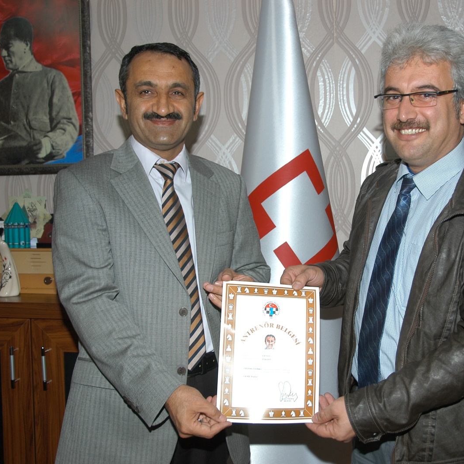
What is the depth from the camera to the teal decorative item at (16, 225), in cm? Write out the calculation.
Opposite edges: (16, 202), (16, 248)
Actual size parallel to the image plane ~ 16.2 cm
Apparent size = 248 - 202 = 46 px
Focal length ~ 640 px
Distance from the camera = focal length * actual size / apparent size = 640 * 16.2 / 46 = 225.4 cm
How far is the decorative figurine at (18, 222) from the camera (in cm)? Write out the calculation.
Opposite edges: (16, 202), (16, 247)
Actual size parallel to the image plane ~ 16.2 cm
Apparent size = 247 - 202 = 45 px
Distance from the camera = focal length * actual size / apparent size = 640 * 16.2 / 45 = 230.4 cm
